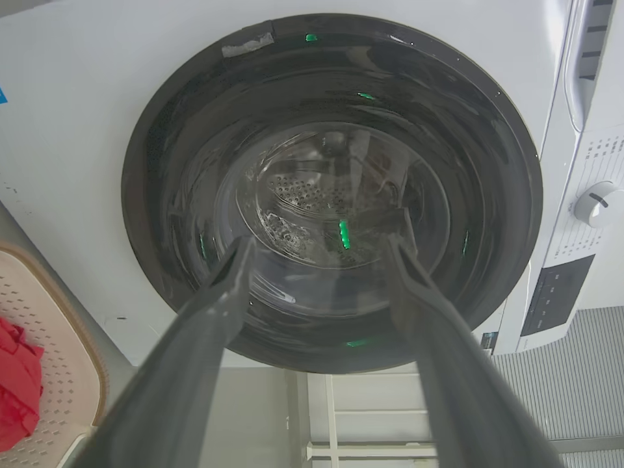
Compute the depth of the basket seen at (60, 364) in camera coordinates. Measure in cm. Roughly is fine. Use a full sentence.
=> The basket seen at (60, 364) appears at a camera distance of 44 cm.
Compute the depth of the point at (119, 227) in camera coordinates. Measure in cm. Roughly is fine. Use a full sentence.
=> The point at (119, 227) appears at a camera distance of 46 cm.
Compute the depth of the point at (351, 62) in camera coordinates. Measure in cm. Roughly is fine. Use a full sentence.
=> The point at (351, 62) appears at a camera distance of 29 cm.
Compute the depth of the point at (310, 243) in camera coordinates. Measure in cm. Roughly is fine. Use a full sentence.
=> The point at (310, 243) appears at a camera distance of 49 cm.
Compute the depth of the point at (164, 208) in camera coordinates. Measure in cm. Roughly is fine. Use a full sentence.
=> The point at (164, 208) appears at a camera distance of 40 cm.
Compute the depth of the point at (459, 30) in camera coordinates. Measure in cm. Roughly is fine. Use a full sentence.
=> The point at (459, 30) appears at a camera distance of 29 cm.
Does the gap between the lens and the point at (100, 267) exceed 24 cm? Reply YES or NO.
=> YES.
